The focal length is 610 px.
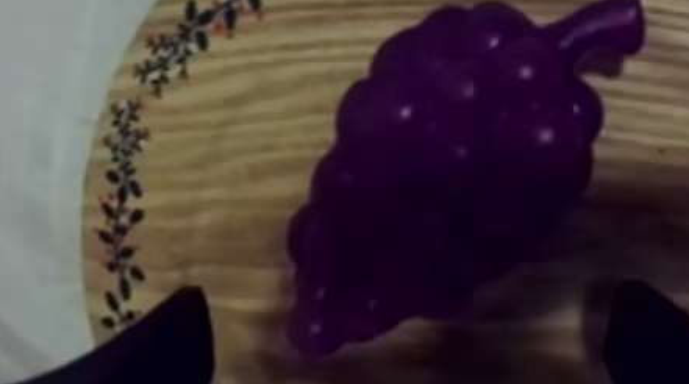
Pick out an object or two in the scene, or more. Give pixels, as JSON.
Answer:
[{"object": "wooden board", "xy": [186, 33]}]

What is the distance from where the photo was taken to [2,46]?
310 mm

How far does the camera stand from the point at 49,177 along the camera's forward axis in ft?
0.988

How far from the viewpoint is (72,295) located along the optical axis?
304 millimetres

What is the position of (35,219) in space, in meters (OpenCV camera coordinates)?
(-0.176, 0.017, 0.310)

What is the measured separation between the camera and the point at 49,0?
29.1cm

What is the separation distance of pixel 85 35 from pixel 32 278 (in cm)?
14.4

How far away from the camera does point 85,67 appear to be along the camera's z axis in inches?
11.13

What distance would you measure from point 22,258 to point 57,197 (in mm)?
55

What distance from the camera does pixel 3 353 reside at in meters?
0.339

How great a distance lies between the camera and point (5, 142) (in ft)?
1.034

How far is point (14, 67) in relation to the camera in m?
0.306

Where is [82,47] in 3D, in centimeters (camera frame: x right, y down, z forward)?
(-13.6, -7.2, 28.3)
